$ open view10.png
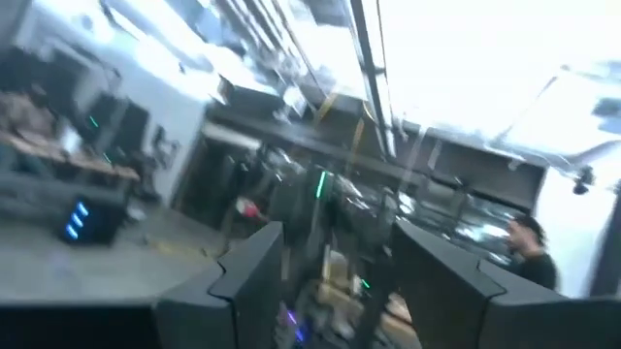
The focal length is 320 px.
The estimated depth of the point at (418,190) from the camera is 4.7 m.
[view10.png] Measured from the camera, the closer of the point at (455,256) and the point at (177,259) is the point at (455,256).
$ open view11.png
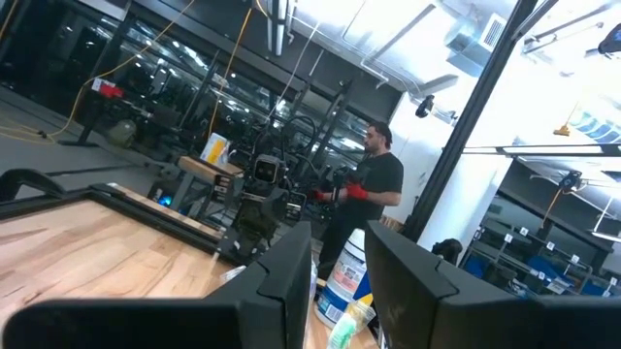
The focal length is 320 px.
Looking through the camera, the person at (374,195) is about 2.3 m away.
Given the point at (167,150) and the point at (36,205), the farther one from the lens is the point at (167,150).
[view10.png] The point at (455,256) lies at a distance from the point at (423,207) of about 4.9 m.
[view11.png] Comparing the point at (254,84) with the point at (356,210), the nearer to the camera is the point at (356,210).
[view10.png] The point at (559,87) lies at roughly 2.7 m from the camera.
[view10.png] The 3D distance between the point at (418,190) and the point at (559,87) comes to 2.3 m.
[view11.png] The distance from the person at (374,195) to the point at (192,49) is 3.8 m.
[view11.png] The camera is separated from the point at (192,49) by 4.6 m.
